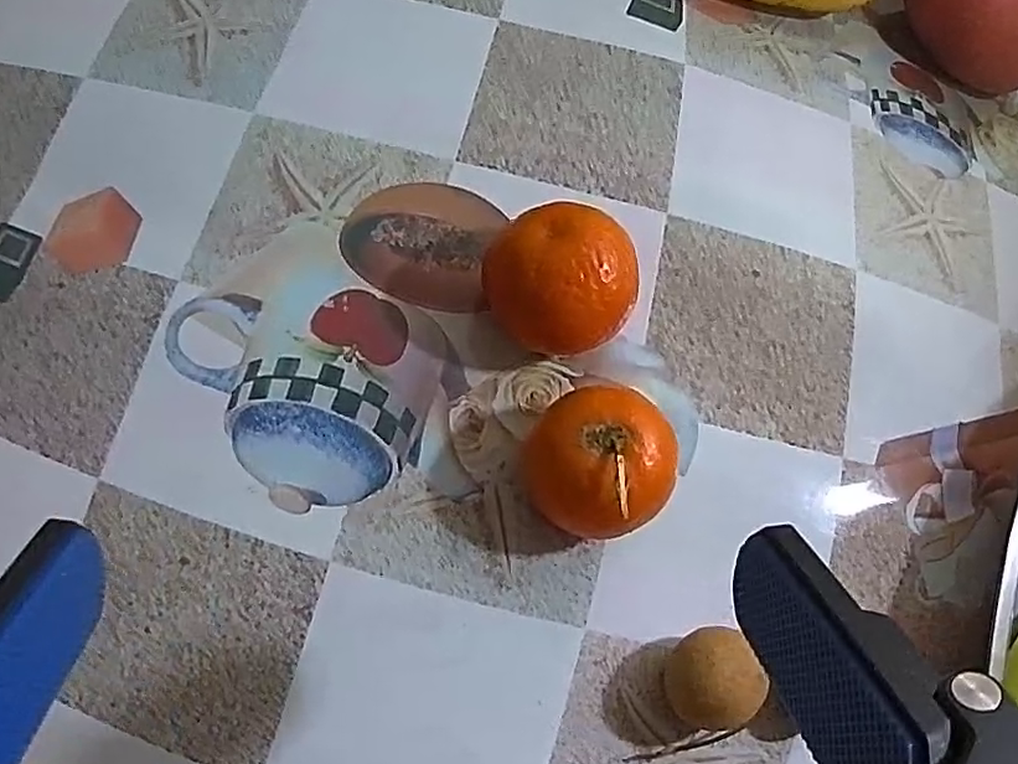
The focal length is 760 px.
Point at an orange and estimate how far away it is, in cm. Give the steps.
Position in the image: (561, 277)
Edge pixels: (493, 313), (631, 244)
Span in the image = √((631 - 493)² + (313 - 244)²) = 154 px
Actual span ≈ 3.9 cm
Distance = focal length · actual span / span in the image = 760 · 3.9 / 154 = 19.2 cm
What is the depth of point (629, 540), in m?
0.187
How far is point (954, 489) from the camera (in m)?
0.187
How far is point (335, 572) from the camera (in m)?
0.183
